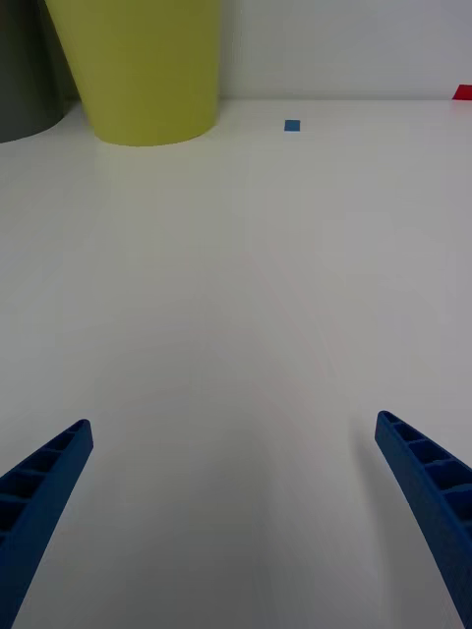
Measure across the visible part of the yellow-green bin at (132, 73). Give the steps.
True span ≈ 15.7 cm
Opposite edges: (72, 72), (217, 72)
Apparent span = 217 - 72 = 145 px
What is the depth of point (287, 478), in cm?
16.8
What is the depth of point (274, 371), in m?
0.209
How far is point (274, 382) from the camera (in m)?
0.204
